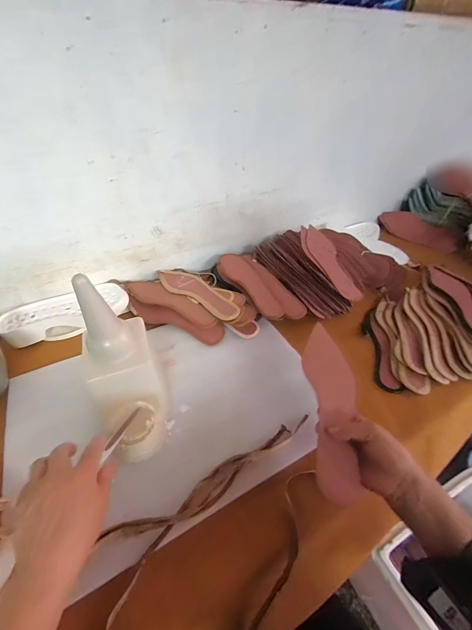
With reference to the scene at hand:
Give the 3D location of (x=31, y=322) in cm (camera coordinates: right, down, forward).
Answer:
(-42.5, 1.5, 57.5)

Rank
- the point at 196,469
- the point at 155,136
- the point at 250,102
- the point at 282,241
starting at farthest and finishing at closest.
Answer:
1. the point at 282,241
2. the point at 250,102
3. the point at 155,136
4. the point at 196,469

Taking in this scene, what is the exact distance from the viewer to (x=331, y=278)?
64.4 centimetres

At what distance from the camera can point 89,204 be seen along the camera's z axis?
0.560 m

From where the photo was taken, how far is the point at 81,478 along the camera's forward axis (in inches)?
11.09

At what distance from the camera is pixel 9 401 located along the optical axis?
1.580 feet

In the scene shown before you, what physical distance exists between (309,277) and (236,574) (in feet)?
1.798

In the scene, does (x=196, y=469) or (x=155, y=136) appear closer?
(x=196, y=469)

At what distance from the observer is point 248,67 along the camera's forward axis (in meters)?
0.555

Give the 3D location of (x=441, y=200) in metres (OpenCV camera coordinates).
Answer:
(0.731, -0.405, 0.980)

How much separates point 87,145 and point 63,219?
149mm

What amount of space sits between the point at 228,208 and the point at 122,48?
0.353 m

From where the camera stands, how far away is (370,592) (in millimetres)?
756

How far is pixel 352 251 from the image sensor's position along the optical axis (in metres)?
0.723

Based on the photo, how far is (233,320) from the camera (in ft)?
1.895

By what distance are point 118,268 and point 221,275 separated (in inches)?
9.75

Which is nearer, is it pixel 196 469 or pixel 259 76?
pixel 196 469

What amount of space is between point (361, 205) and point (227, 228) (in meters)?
0.529

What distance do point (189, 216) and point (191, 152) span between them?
13.7 cm

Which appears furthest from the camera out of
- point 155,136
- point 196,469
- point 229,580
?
point 155,136

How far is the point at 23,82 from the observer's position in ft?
1.369

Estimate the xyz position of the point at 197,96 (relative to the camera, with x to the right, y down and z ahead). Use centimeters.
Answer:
(-7.5, -42.7, 53.9)

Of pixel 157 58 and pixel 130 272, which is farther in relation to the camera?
pixel 130 272
